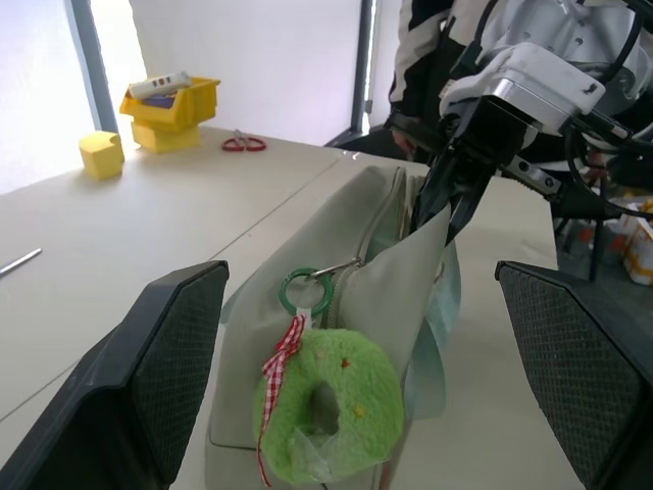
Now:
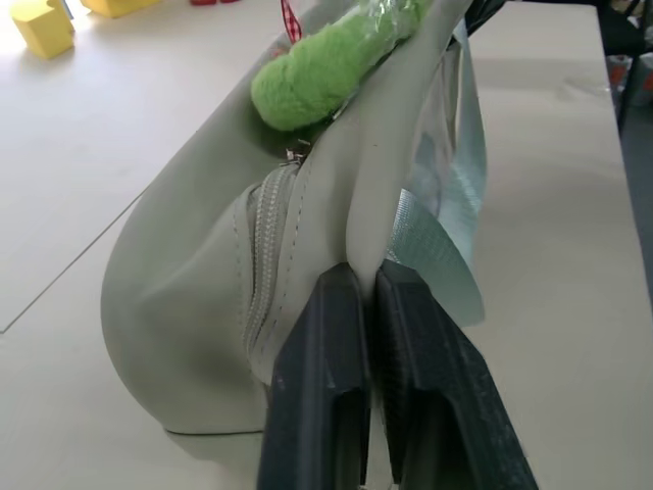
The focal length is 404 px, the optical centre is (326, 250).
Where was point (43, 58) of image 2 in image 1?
[95, 179]
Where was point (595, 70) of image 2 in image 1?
[546, 238]
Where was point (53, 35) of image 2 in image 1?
[109, 163]
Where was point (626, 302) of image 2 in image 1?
hidden
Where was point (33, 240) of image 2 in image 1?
[61, 330]
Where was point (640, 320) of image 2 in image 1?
hidden
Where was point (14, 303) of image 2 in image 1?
[36, 383]
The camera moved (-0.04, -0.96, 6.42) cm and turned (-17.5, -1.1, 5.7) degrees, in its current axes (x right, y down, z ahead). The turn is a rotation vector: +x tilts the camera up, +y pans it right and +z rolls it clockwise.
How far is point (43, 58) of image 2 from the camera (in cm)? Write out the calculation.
Same point in image 1: (95, 179)
Lens distortion: too large to triangulate
Depth ≈ 56.2 cm
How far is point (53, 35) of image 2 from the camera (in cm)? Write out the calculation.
Same point in image 1: (109, 163)
Lens distortion: too large to triangulate
Depth ≈ 55.7 cm
